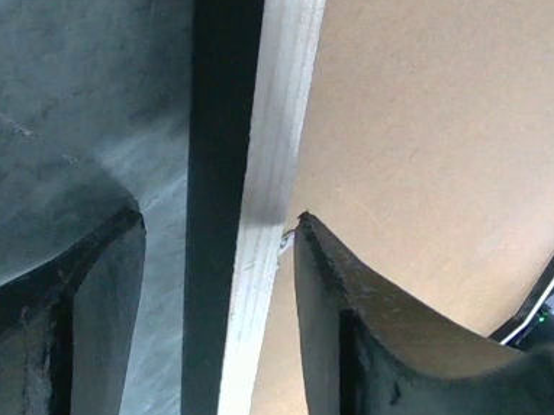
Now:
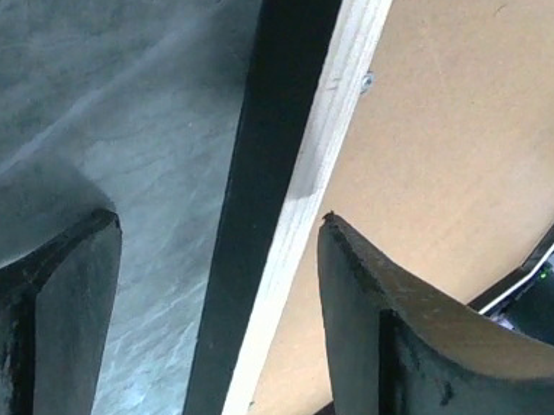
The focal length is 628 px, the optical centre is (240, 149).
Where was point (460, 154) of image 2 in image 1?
[413, 252]
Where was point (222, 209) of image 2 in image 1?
[183, 341]
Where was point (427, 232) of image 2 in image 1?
hidden
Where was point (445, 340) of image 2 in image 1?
on the gripper
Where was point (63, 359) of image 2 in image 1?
on the gripper
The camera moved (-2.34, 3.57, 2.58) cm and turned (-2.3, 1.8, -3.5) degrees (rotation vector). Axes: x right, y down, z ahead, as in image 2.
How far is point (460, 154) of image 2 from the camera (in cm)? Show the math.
Same point in image 1: (413, 252)
Lens distortion: small
Without the rotation = (413, 252) rotated by (2.3, -1.8, 3.5) degrees = (385, 235)
Parallax in y = 235 - 154 = 81 px
Pixels from centre = 235 - 149 = 86 px
Depth = (focal length · move down - pixels from centre · move ahead) / parallax = (628 · 3.57 - 86 · 2.58) / 81 = (2241.96 - 221.88) / 81 = 2020.08 / 81 = 24.9 cm
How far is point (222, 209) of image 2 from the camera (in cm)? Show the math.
Same point in image 1: (183, 341)
Lens distortion: small
Without the rotation = (183, 341) rotated by (2.3, -1.8, 3.5) degrees = (153, 310)
Parallax in y = 310 - 209 = 101 px
Pixels from centre = 310 - 149 = 161 px
Depth = (focal length · move down - pixels from centre · move ahead) / parallax = (628 · 3.57 - 161 · 2.58) / 101 = (2241.96 - 415.38) / 101 = 1826.58 / 101 = 18.1 cm
